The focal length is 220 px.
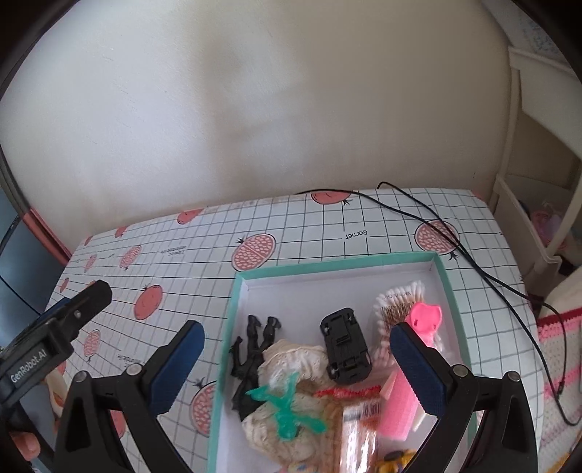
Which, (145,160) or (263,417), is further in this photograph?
(145,160)

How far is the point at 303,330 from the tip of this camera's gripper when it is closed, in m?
0.099

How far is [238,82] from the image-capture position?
0.278 metres

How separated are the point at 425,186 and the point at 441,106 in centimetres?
16.7

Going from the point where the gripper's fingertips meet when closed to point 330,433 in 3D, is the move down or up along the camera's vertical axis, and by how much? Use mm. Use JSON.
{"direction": "down", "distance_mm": 91}

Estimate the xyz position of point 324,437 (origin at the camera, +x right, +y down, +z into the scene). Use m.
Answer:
(0.022, 0.132, 0.123)

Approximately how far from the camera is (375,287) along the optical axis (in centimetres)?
22.7

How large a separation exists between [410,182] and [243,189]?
0.343 metres

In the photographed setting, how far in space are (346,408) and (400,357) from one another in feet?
0.221

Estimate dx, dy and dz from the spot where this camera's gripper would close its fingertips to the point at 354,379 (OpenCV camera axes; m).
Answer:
(0.045, 0.056, 0.017)

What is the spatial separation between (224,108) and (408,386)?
1.473ft

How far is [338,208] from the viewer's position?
32.6 cm

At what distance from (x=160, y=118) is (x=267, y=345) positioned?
45.7cm

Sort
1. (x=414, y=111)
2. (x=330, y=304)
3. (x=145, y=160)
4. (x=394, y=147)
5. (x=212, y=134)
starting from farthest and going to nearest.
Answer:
(x=145, y=160)
(x=212, y=134)
(x=394, y=147)
(x=414, y=111)
(x=330, y=304)

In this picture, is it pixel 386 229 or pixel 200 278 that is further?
pixel 200 278

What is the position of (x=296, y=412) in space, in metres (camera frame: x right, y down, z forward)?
(0.002, 0.119, 0.141)

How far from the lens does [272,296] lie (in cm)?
25.3

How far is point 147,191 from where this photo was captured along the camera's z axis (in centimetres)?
48.6

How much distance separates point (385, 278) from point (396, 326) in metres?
0.141

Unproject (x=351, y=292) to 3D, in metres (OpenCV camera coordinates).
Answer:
(0.061, 0.039, 0.232)

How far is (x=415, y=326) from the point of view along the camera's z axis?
14.2 centimetres

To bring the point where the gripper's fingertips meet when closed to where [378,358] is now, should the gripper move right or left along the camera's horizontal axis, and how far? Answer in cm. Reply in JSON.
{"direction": "right", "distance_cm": 6.8}

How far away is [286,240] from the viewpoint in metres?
0.309

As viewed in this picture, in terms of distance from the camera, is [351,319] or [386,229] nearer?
[351,319]

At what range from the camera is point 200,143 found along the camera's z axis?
1.234ft

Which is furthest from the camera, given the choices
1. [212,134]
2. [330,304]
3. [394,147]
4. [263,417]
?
[212,134]

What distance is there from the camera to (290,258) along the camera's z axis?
0.287 m
